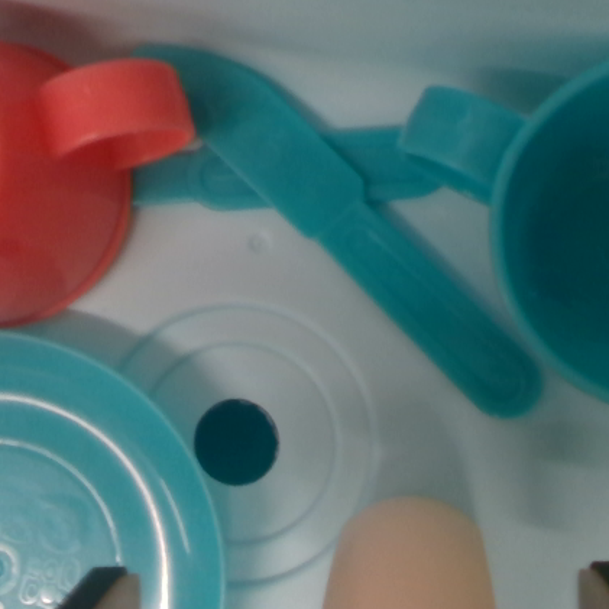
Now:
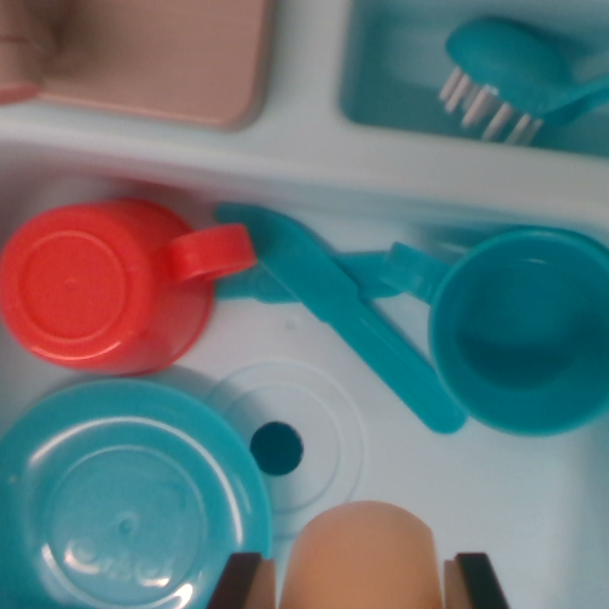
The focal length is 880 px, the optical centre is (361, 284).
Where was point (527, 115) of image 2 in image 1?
out of view
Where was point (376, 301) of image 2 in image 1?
[394, 205]
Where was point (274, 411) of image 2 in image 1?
[231, 383]
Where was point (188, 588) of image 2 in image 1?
out of view
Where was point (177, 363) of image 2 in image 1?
[74, 308]
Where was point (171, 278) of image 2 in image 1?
[44, 150]
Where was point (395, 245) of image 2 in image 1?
[428, 91]
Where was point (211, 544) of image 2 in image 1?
hidden
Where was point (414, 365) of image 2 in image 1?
[455, 305]
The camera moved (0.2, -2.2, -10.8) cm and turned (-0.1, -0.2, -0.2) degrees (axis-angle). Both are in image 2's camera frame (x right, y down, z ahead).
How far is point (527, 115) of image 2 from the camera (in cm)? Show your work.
Same point in image 1: out of view, so can't triangulate
Depth by eye ≈ 23.8 cm
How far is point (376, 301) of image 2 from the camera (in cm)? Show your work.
Same point in image 1: (394, 205)
Lens distortion: small
Corrected for the turn = (394, 205) rotated by (0.1, 0.2, 0.2) degrees = (397, 204)
Shift in y = 204 - 301 = -97 px
Pixels from centre = 204 - 284 = -80 px
Depth = (focal length × move down - pixels from centre × move ahead) / shift = (880 × (-2.2) - (-80) × (-10.8)) / (-97) = (-1936 - 864) / (-97) = -2800 / (-97) = 28.9 cm
